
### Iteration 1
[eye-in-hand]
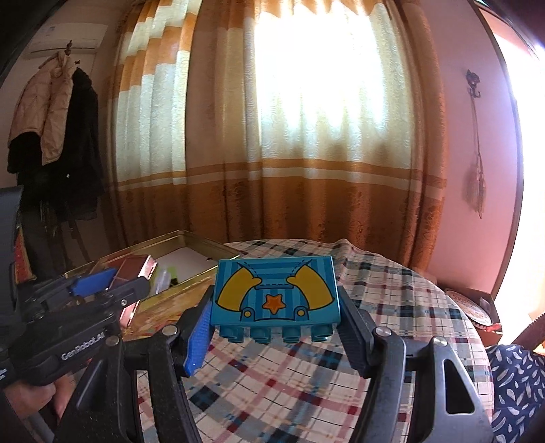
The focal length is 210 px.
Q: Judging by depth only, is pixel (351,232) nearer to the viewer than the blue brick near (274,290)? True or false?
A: false

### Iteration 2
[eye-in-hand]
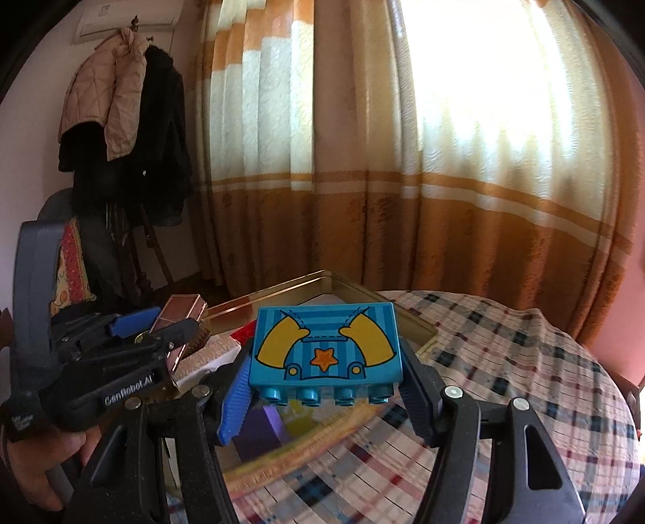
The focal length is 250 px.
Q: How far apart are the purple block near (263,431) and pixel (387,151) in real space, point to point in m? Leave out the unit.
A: 0.712
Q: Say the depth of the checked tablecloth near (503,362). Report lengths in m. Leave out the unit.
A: 0.242
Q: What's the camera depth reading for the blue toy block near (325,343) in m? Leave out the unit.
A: 0.101
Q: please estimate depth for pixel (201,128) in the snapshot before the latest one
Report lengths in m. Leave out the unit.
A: 0.695

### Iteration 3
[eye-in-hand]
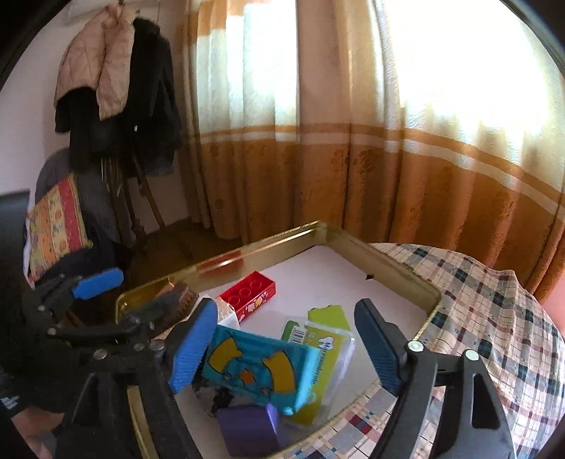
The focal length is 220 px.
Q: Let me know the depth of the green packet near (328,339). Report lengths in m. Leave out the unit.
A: 0.132
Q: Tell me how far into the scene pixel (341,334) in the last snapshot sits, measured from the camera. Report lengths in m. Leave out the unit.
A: 0.132
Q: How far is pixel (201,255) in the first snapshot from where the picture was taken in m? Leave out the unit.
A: 0.400
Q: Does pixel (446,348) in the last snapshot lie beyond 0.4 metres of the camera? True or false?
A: false
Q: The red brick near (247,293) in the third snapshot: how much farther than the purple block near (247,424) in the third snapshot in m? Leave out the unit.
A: 0.127
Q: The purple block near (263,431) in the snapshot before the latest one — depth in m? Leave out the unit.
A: 0.144
